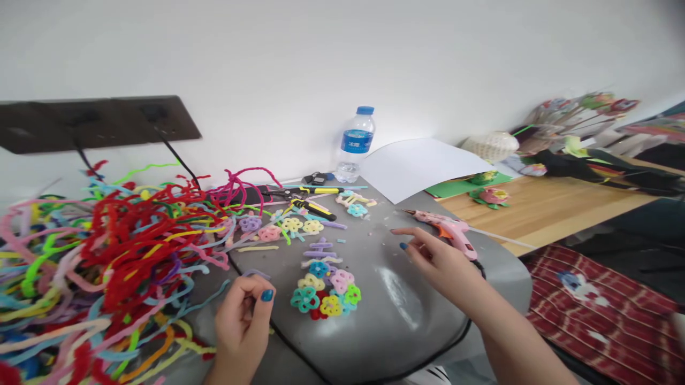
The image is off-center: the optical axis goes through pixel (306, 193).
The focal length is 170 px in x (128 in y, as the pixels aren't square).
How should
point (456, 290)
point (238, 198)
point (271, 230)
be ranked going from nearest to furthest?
point (456, 290) < point (271, 230) < point (238, 198)

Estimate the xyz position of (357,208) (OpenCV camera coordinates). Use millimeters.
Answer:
(109, 42, 356)

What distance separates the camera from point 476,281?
183mm

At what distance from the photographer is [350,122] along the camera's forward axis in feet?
1.17

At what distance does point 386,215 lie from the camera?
36.2 centimetres

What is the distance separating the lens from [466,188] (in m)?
0.46

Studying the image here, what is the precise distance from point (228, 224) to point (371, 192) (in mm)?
343

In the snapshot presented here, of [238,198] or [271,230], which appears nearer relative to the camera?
[271,230]

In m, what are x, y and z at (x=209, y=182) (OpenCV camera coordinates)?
(-0.240, -0.035, 0.412)

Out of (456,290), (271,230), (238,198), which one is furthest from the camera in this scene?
(238,198)

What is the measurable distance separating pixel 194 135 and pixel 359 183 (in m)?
0.39

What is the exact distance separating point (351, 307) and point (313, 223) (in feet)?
0.57

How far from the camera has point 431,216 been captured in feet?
1.10

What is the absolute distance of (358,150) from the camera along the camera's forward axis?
0.36 metres

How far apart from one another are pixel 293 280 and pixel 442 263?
0.687 ft

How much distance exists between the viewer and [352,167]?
0.47 meters

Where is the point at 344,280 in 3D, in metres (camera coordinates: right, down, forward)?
(0.056, 0.171, 0.247)

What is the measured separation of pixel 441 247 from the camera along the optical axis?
0.22 meters

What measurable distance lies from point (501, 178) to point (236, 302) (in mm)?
738

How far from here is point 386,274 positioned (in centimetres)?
27.3

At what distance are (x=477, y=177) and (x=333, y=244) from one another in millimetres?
468
